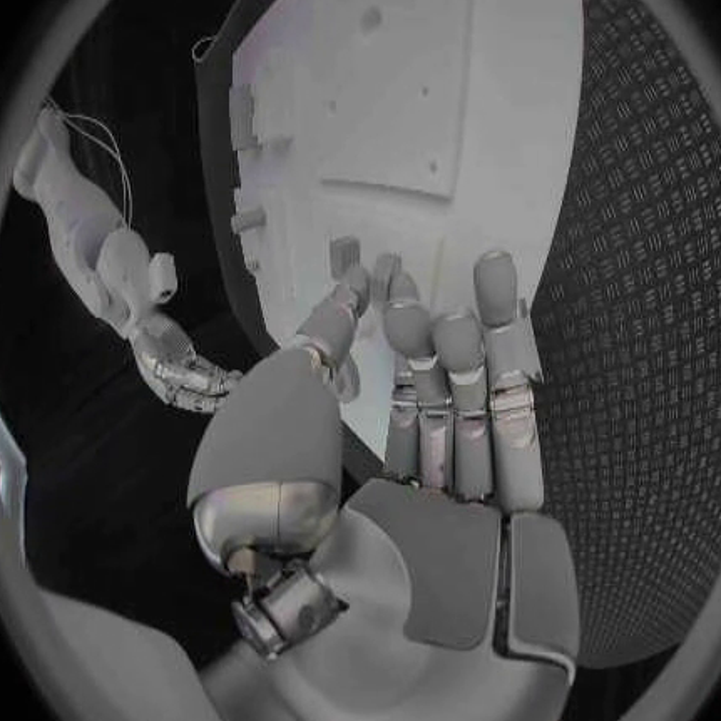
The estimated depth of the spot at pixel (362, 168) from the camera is 5in.
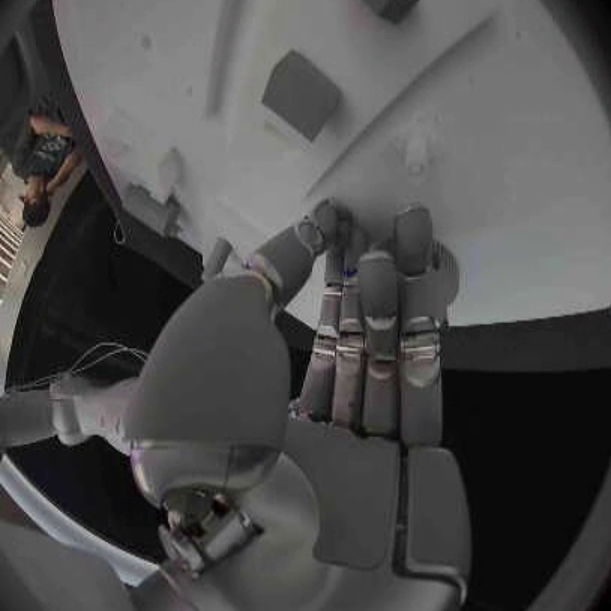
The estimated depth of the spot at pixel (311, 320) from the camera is 14in.
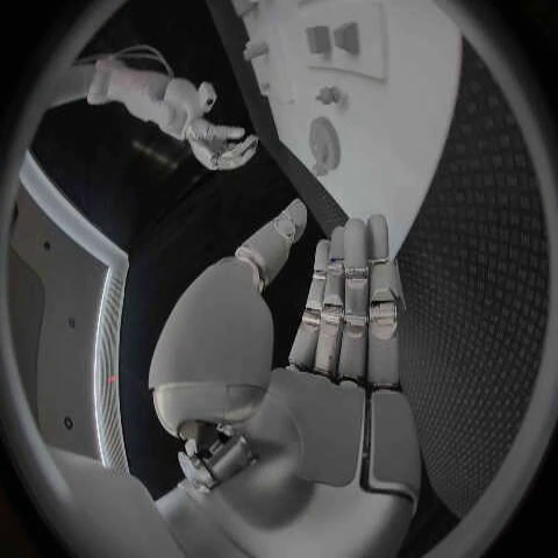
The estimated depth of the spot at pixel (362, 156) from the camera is 5in.
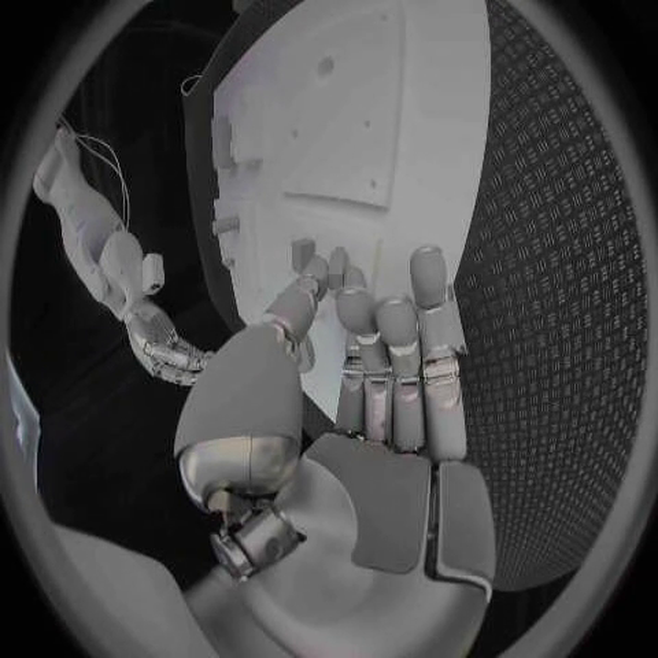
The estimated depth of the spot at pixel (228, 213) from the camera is 10in.
